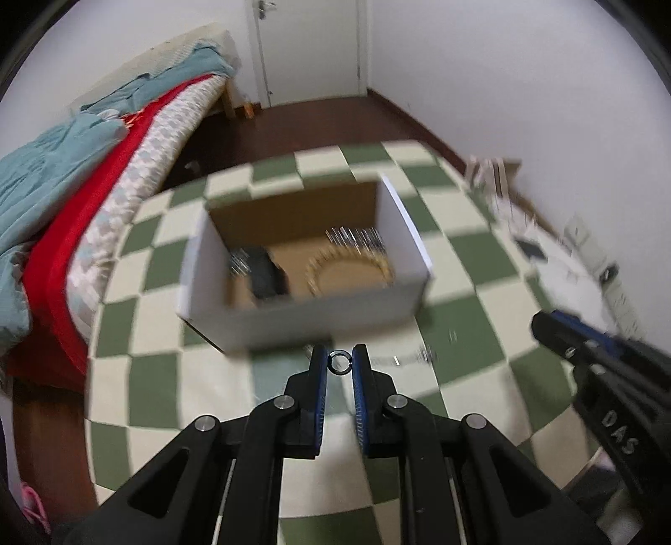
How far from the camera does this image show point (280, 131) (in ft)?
4.818

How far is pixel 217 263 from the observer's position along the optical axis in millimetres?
234

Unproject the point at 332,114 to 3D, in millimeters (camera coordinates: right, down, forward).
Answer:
(-39, -1253, 1604)

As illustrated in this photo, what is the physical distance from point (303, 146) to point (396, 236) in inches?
52.89

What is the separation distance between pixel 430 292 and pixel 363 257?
7.6 centimetres

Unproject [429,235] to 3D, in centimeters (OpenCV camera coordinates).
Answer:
(10.8, -5.7, 28.5)

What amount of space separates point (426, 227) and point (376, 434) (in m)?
0.274

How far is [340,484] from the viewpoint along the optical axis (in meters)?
0.153

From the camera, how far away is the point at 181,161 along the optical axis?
135.6 cm

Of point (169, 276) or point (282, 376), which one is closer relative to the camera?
point (282, 376)

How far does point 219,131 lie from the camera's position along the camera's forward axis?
1.600 m

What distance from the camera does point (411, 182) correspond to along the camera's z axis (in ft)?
1.129

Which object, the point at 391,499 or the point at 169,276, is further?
the point at 169,276

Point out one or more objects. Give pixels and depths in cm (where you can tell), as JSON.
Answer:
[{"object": "gold bracelet", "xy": [349, 268]}, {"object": "white cardboard box", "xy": [310, 315], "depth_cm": 18.4}, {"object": "silver chain", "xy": [355, 236]}, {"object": "checked table", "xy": [474, 377], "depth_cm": 19.4}, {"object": "small dark ring", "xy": [339, 368]}]

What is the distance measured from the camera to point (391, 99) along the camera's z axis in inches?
61.58

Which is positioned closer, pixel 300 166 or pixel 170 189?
pixel 300 166

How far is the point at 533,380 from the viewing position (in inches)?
7.27

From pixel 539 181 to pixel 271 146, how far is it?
1.389 metres
